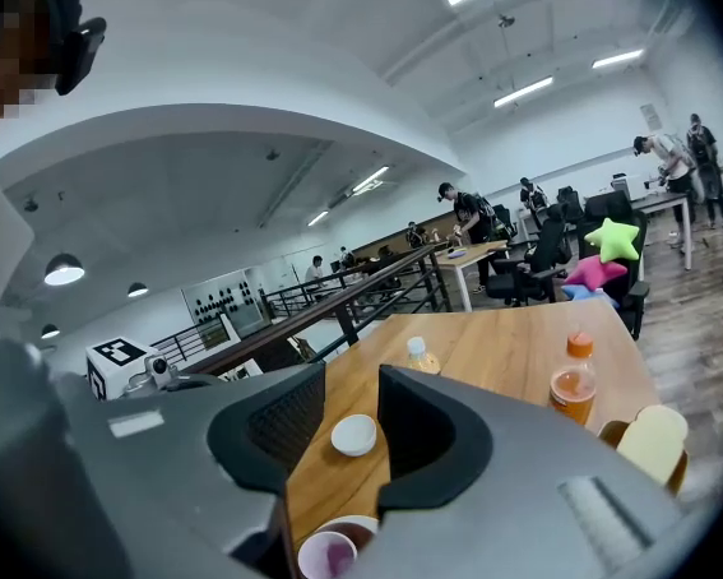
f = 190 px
Estimate the camera's range to the point at x=177, y=292. Measure in cm. A rough figure will do. Number only. -> 444
Where in the image do you see a small white bowl, and how far from the camera (in cm)? -> x=353, y=436, 38 cm
In this picture, how far from the camera is the point at x=482, y=240? Measure in cm. A rough figure will do. Number only. -> 232
